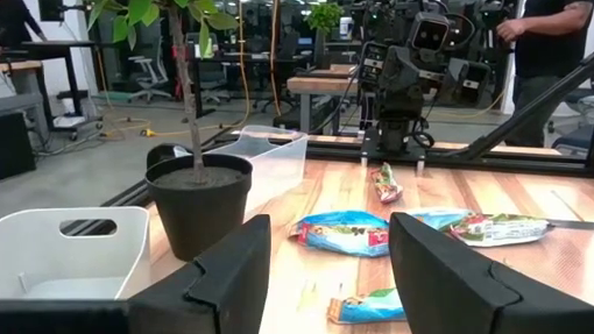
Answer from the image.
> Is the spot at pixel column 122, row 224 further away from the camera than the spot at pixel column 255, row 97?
No.
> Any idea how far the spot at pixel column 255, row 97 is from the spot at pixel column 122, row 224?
189 in.
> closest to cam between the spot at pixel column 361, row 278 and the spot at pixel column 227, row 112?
The spot at pixel column 361, row 278.
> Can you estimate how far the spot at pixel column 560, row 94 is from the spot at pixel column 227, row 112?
180 in.
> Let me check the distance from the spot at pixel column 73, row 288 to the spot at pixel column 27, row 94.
156 in.
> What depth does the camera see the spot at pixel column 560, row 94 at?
25 in.
